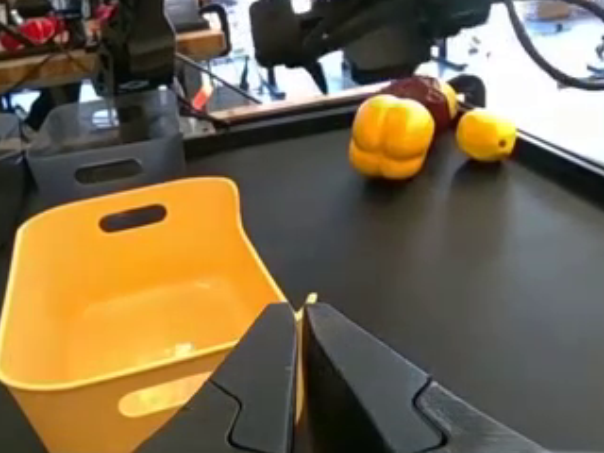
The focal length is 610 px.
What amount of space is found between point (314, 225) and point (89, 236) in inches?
7.54

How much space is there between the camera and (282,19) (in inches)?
18.72

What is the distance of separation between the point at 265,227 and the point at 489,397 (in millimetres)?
256

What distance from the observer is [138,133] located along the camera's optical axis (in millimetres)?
630

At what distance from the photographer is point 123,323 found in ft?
1.320

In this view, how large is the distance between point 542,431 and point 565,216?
0.245 meters

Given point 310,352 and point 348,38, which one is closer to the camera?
point 310,352

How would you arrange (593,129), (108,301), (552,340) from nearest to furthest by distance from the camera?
(552,340) → (108,301) → (593,129)

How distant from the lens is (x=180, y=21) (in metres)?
1.748

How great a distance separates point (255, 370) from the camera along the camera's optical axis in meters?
0.077

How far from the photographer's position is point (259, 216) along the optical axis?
21.71 inches

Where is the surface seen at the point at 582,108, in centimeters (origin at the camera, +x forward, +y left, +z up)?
(350.7, -154.1, 65.1)

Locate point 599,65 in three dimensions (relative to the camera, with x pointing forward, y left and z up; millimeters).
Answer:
(3631, -1688, 920)

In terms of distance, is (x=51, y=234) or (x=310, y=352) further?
(x=51, y=234)

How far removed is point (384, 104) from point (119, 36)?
0.290 m

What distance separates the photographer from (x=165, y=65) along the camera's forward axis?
673 mm

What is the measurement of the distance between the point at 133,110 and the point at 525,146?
40.9cm

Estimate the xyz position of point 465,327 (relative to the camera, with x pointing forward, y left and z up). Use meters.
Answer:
(0.377, -0.098, -0.061)

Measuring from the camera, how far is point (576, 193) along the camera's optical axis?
534 mm

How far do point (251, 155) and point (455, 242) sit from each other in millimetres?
303

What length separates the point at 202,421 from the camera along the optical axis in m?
0.064

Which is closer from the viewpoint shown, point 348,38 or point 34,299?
point 34,299

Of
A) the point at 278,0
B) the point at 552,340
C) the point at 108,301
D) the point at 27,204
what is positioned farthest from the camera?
the point at 27,204
